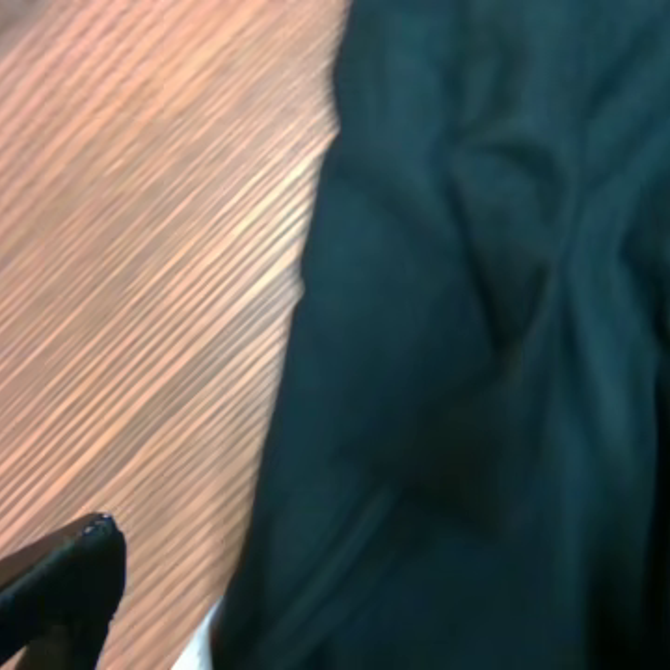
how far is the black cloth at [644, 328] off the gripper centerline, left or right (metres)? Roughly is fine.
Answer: Maybe 0.08 metres to the right.
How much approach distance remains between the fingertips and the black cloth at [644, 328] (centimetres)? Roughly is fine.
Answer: I'd say 10 centimetres.
